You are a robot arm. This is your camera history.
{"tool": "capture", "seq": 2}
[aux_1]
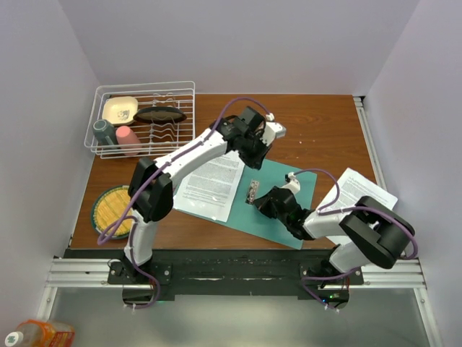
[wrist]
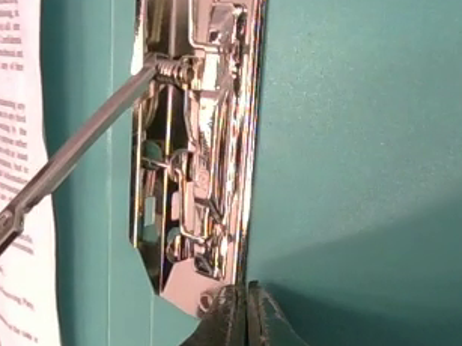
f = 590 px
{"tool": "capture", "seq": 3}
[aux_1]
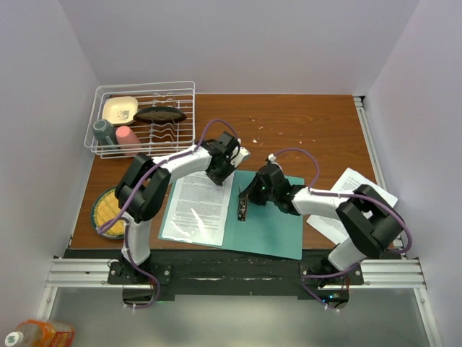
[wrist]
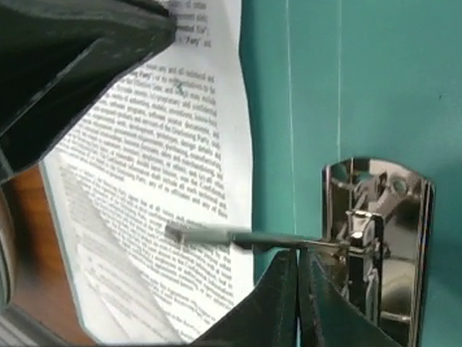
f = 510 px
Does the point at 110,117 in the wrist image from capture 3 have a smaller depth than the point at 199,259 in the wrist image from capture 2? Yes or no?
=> No.
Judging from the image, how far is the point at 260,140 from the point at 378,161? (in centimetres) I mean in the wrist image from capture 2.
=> 3.1
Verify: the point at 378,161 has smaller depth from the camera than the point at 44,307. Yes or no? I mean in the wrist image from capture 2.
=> Yes.
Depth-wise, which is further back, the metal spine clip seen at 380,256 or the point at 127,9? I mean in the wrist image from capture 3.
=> point at 127,9
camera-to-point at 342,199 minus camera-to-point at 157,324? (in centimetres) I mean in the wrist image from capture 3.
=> -15.0
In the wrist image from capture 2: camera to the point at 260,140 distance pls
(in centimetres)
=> 14.3
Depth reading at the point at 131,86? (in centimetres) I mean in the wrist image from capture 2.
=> 15.1
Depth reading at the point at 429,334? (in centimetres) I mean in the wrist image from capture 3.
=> 14.4
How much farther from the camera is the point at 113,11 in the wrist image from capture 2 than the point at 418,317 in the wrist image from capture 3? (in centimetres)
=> 3.2
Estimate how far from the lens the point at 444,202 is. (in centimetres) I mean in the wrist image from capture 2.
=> 11.6
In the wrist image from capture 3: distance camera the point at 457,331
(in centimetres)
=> 13.9
